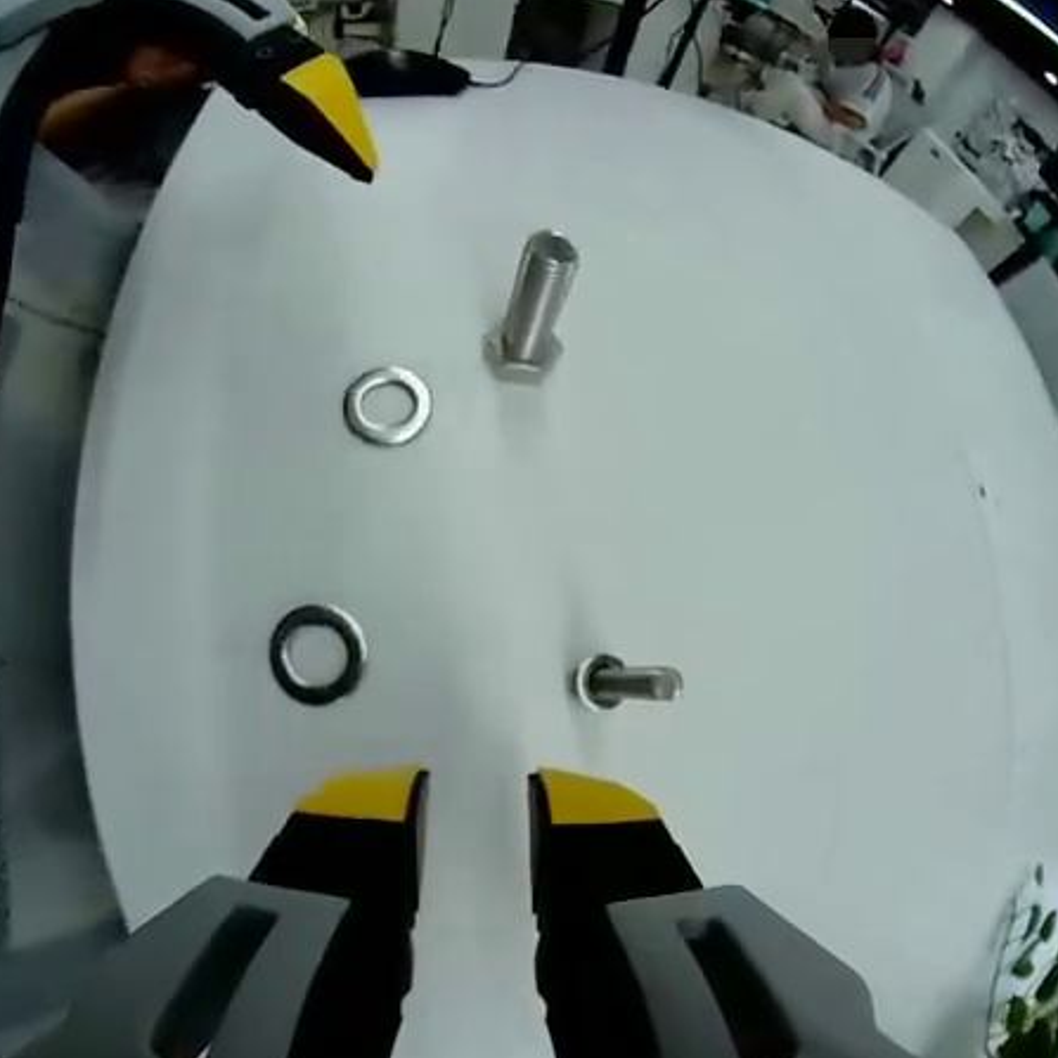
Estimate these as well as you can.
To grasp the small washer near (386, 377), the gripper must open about 4 cm.
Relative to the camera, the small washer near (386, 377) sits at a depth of 20 cm.
